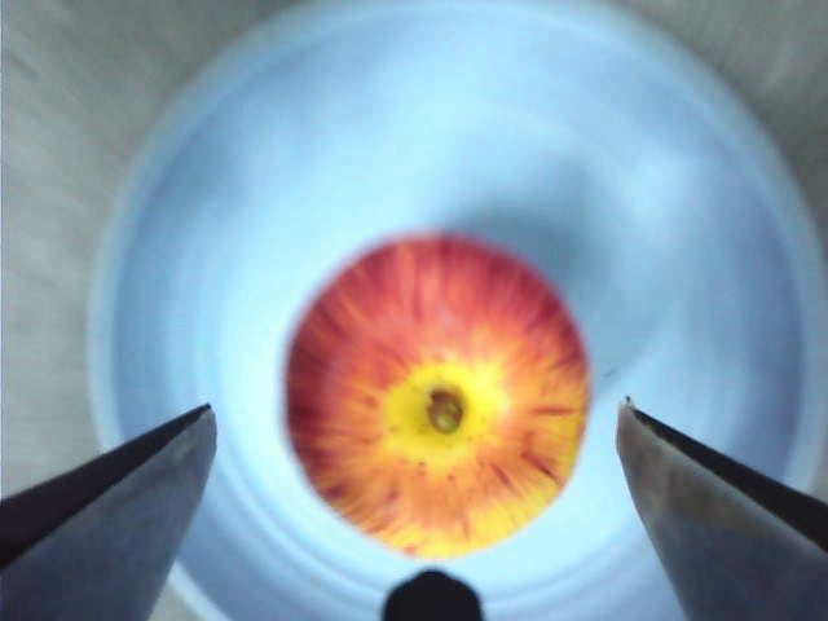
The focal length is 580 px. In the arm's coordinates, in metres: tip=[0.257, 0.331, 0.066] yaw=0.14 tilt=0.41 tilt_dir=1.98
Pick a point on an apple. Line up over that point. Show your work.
Apple: pixel (439, 395)
Where the gripper would land: (423, 421)
Offset right in the picture ≈ 0.005 m
Offset up in the picture ≈ 0.008 m
Picture right, in the arm's axes = (cos(yaw), sin(yaw)) = (cos(0.14), sin(0.14)) = (0.990, 0.140)
Picture up, in the arm's axes = (-sin(yaw), cos(yaw)) = (-0.140, 0.990)
Move = offset right × picture right + offset up × picture up = 0.005 × (0.990, 0.140) + 0.008 × (-0.140, 0.990) = (0.004, 0.009) m
Goal = tip + move = (0.257, 0.331) + (0.004, 0.009) = (0.261, 0.340) m
Distance to move = √(0.004² + 0.009²) = 0.010 m
Lined up before the move (within 0.02 m)? 0.010 < 0.02, so yes
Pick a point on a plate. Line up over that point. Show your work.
Plate: pixel (234, 170)
Where the gripper would land: (423, 421)
Offset right in the picture ≈ -0.069 m
Offset up in the picture ≈ 0.072 m
Picture right, in the arm's axes = (cos(yaw), sin(yaw)) = (cos(0.14), sin(0.14)) = (0.990, 0.140)
Picture up, in the arm's axes = (-sin(yaw), cos(yaw)) = (-0.140, 0.990)
Move = offset right × picture right + offset up × picture up = -0.069 × (0.990, 0.140) + 0.072 × (-0.140, 0.990) = (-0.078, 0.062) m
Goal = tip + move = (0.257, 0.331) + (-0.078, 0.062) = (0.179, 0.393) m
Distance to move = √((-0.078)² + 0.062²) = 0.100 m
Lined up before the move (within 0.02 m)? 0.100 ≥ 0.02, so no
